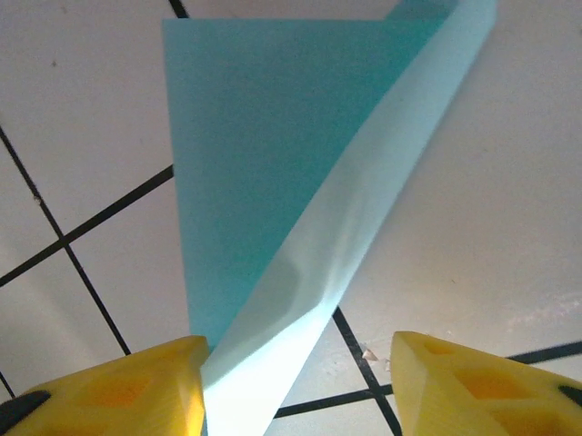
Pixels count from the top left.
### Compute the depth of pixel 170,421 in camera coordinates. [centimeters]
7

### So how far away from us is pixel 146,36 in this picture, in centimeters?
12

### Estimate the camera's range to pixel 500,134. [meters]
0.09

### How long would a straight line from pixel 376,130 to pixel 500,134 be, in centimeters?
3

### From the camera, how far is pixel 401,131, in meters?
0.10

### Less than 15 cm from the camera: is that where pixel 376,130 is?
yes

